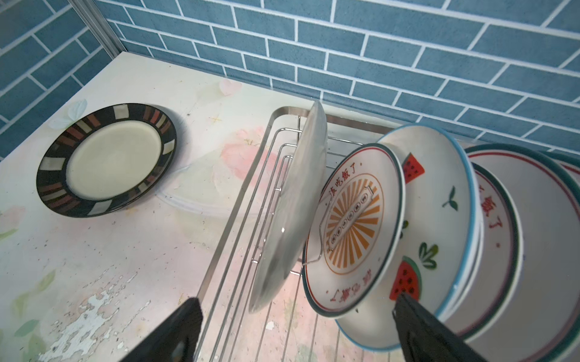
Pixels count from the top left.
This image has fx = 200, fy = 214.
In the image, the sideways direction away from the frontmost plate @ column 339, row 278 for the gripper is left.
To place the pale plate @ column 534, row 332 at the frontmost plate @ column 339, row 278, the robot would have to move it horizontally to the left in the image.
